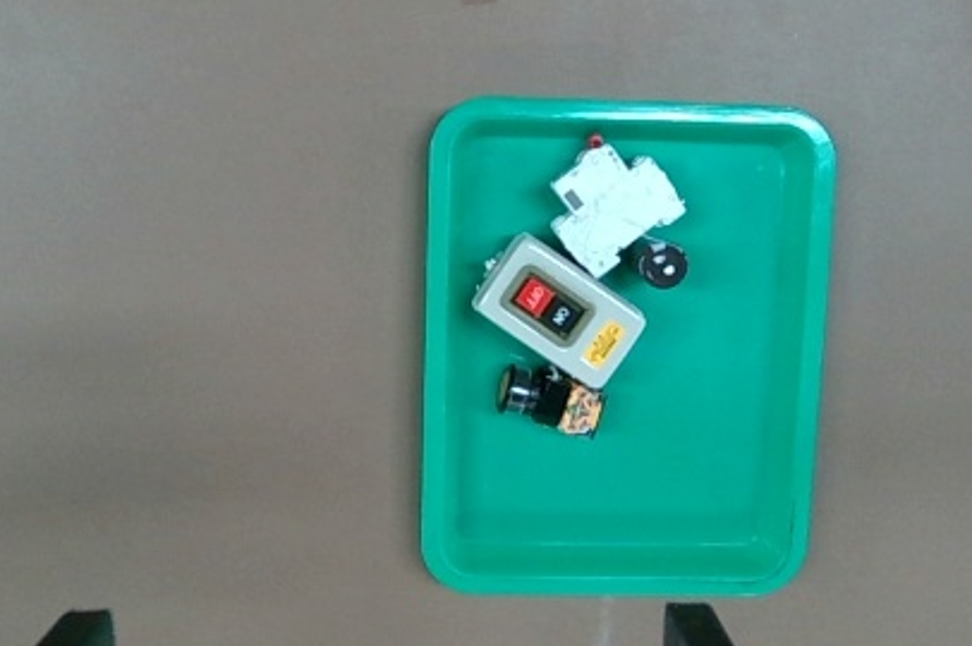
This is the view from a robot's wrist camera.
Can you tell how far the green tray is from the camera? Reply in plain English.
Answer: The depth is 64.7 centimetres.
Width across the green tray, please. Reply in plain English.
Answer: That'd be about 26.1 centimetres.
